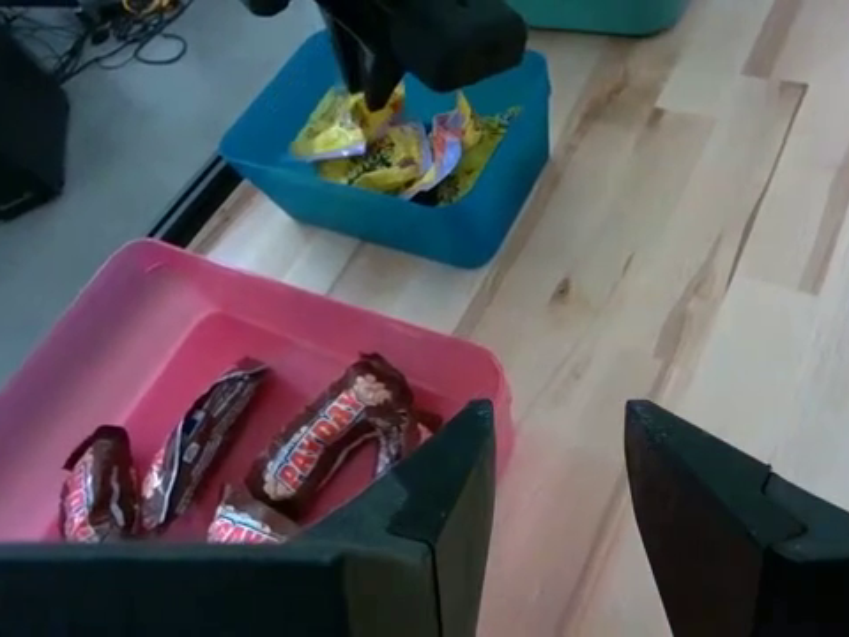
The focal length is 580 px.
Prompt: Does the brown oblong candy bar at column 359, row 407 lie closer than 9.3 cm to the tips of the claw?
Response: no

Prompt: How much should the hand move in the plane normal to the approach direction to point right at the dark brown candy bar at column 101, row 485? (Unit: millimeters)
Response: left by 225 mm and down by 126 mm

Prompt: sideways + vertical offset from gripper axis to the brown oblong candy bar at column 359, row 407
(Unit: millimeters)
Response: left by 86 mm and down by 82 mm

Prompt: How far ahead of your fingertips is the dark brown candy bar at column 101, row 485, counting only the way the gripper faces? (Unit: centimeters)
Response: 15.4 cm

